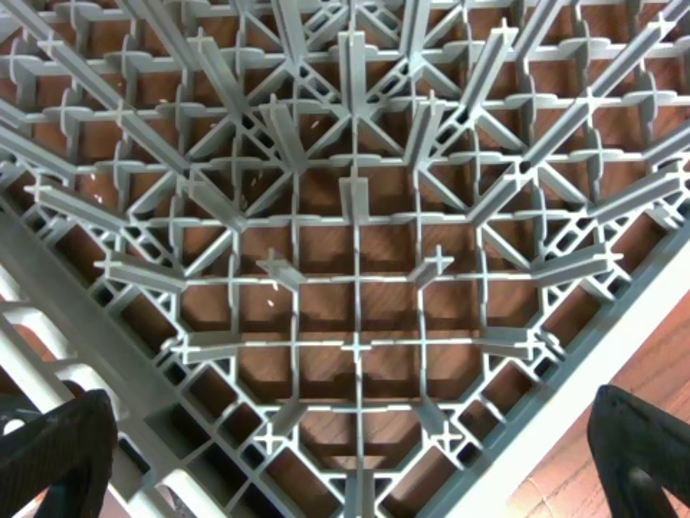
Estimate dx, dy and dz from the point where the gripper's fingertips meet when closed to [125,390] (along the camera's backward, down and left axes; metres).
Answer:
(-0.146, 0.033, 0.114)

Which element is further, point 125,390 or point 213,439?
point 213,439

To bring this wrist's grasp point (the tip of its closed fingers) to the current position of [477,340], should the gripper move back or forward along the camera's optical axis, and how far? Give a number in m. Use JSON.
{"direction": "forward", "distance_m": 0.176}

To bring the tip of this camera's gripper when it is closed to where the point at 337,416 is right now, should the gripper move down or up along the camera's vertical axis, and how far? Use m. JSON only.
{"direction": "down", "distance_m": 0.063}

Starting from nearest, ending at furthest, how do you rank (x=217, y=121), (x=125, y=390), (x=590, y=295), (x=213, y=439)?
(x=125, y=390), (x=213, y=439), (x=590, y=295), (x=217, y=121)

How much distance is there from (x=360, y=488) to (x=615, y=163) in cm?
24.9

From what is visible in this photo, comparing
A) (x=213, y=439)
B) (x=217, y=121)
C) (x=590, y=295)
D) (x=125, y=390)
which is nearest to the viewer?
(x=125, y=390)

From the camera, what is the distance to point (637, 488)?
83 millimetres

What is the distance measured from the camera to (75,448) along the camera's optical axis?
80 millimetres

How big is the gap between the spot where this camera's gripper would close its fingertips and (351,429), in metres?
0.204

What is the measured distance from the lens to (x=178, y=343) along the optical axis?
284mm

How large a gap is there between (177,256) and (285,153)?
3.77 inches

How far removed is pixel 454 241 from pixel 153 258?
191 mm

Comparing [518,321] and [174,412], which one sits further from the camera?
[518,321]

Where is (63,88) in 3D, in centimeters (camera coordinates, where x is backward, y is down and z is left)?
(-32.2, -11.8, 19.4)

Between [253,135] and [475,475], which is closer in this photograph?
[475,475]

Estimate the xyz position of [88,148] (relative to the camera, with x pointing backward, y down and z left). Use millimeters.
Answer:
(-315, -74, 173)

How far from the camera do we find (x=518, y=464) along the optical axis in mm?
251

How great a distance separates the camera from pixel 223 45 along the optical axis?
1.052ft

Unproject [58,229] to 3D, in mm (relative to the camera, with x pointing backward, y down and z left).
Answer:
(-299, -19, 183)

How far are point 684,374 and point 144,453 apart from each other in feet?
1.027

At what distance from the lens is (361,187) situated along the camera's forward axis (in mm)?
226

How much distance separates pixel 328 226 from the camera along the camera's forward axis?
0.303 meters

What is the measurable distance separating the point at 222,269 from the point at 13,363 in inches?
4.86

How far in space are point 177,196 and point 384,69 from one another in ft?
0.517

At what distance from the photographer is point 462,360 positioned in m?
0.289

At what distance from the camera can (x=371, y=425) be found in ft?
0.941
